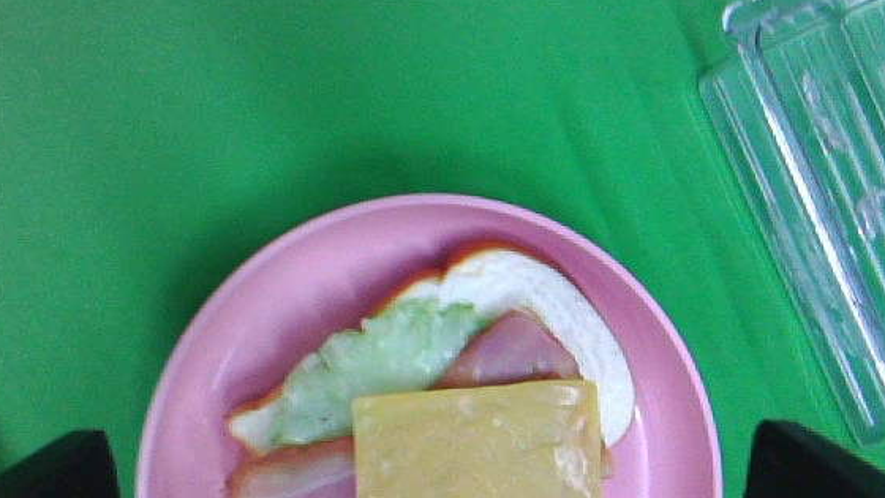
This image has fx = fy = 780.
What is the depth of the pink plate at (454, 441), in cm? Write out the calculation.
Real span ≈ 20.6 cm
Edge pixels: (143, 441), (716, 441)
Span in the image = 716 - 143 = 573 px
Distance = focal length * real span / span in the image = 780 * 20.6 / 573 = 28.0 cm
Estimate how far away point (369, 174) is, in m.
0.308
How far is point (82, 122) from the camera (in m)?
0.289
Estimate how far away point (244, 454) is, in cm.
28.2
